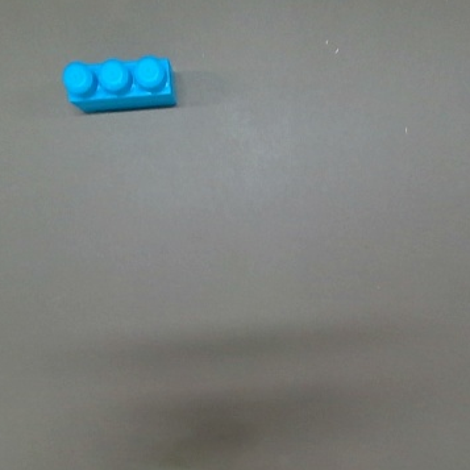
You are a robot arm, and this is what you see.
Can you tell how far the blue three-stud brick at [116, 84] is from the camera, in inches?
In this image, the depth of the blue three-stud brick at [116, 84] is roughly 17.7 in.

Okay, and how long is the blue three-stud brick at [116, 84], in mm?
In the real world, the longest dimension of the blue three-stud brick at [116, 84] is about 94 mm.

